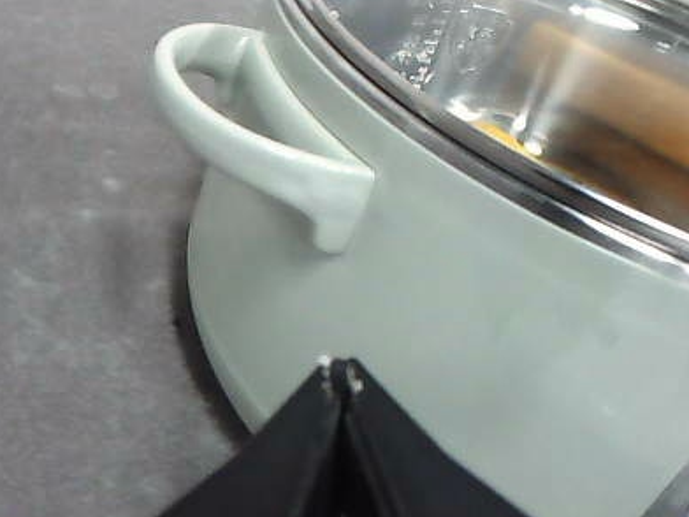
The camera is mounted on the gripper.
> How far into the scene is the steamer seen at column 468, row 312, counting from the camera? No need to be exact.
It's about 7in away.
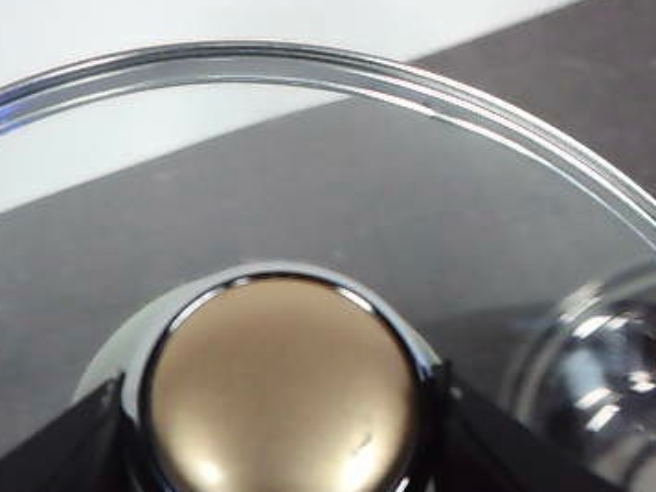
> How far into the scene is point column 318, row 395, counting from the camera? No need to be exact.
It's about 4in away.
